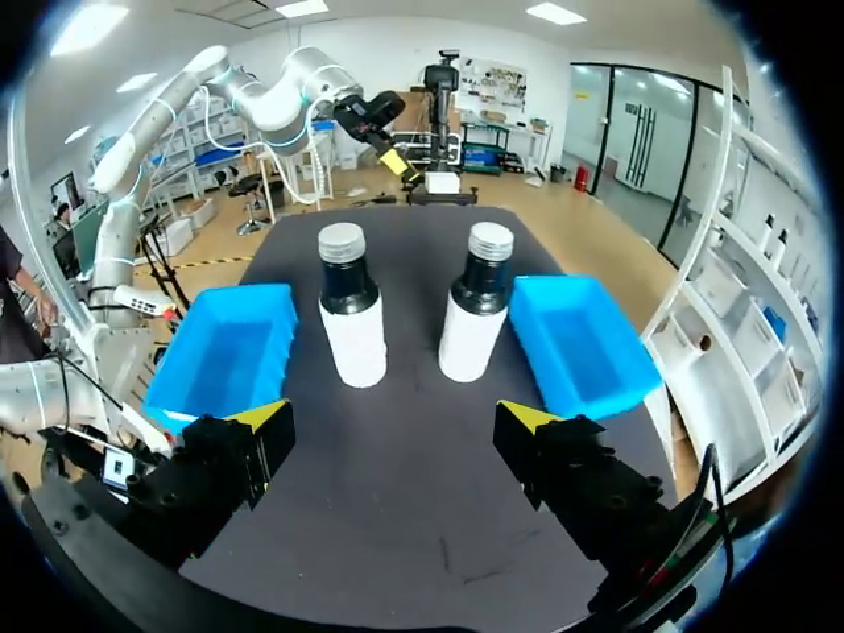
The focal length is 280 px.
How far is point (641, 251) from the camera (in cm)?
224.1
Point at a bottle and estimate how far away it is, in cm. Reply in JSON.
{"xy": [476, 313], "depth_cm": 26.8}
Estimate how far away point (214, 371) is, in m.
0.33
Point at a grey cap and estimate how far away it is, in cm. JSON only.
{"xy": [340, 240], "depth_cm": 21.7}
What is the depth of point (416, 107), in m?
3.09
